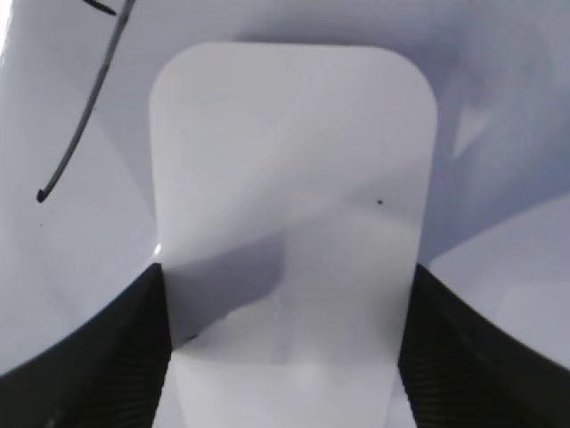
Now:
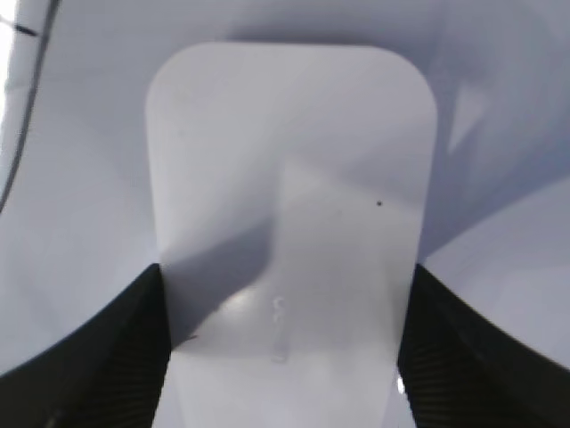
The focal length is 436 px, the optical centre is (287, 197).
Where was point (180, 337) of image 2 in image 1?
moved
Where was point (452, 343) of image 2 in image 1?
on the gripper
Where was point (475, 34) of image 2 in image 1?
out of view
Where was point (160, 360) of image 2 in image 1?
on the gripper
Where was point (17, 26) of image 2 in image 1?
out of view
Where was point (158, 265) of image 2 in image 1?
on the gripper
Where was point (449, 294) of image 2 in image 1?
on the gripper
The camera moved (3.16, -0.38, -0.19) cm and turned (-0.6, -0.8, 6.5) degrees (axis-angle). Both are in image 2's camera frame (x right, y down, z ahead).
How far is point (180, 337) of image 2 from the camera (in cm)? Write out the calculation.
In image 1: it moved, so can't triangulate
Depth by eye ≈ 11.8 cm
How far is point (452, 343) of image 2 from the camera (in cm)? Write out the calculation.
In image 1: it moves with the camera, so can't triangulate
Depth by eye ≈ 8.0 cm
